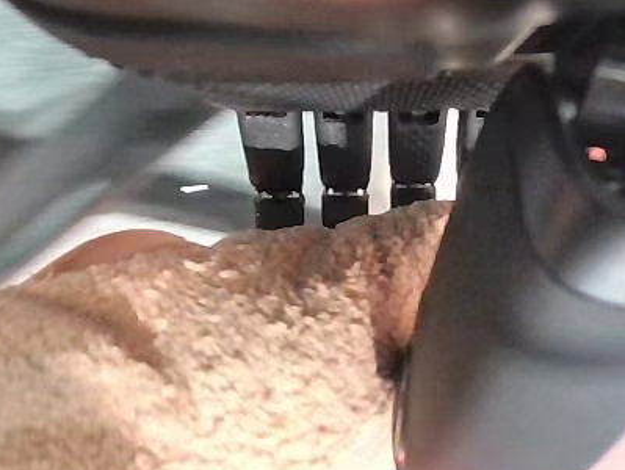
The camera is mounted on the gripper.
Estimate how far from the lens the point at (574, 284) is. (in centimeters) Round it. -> Maybe 6cm.
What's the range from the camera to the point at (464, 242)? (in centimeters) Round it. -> It's about 7cm away.
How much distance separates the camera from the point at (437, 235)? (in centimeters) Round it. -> About 9cm.
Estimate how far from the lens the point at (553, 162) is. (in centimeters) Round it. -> Approximately 6cm.
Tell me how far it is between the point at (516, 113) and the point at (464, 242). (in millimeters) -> About 21mm apart.
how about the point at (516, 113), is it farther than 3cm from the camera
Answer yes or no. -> Yes
